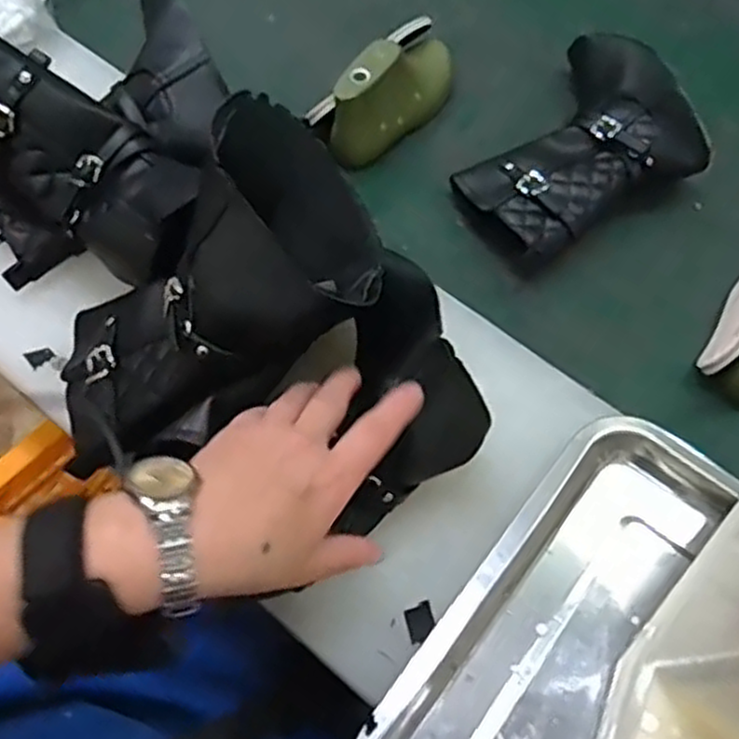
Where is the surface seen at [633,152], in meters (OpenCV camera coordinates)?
(0.205, -0.169, 0.593)

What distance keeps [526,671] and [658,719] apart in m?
0.075

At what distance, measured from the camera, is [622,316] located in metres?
0.596

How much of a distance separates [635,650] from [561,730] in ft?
0.193

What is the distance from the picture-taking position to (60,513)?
0.315m

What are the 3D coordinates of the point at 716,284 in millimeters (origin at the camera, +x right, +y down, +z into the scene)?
(276, -68, 611)

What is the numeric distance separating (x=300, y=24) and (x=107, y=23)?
0.195m

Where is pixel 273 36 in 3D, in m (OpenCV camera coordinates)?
(-0.095, -0.330, 0.741)

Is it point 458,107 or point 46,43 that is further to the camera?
point 458,107

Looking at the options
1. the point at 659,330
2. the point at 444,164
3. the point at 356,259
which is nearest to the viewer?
the point at 356,259

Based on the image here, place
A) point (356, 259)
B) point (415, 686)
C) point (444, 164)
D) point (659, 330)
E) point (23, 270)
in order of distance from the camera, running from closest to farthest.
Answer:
point (415, 686), point (356, 259), point (23, 270), point (659, 330), point (444, 164)

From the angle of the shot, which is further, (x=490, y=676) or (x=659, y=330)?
(x=659, y=330)

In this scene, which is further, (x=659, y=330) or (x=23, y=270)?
(x=659, y=330)

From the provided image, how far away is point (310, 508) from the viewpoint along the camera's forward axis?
0.338 m

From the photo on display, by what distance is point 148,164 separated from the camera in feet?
1.572

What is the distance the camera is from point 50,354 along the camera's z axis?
1.637ft

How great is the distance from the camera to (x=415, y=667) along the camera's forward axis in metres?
0.404

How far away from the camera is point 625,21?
0.762m

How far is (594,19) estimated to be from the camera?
765mm

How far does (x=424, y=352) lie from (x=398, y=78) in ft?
1.044

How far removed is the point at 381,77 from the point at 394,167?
0.266 ft

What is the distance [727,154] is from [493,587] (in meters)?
0.461

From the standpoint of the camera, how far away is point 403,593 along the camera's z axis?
0.440 metres
